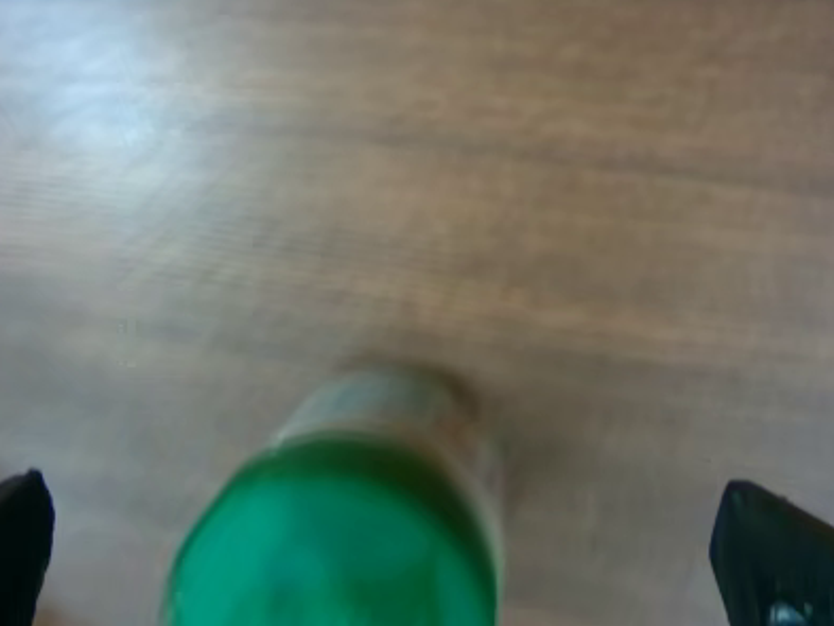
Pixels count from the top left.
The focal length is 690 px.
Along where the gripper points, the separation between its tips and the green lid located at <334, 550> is 20 millimeters.
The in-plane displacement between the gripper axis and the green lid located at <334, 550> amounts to 9 millimeters to the left and 29 millimeters down.
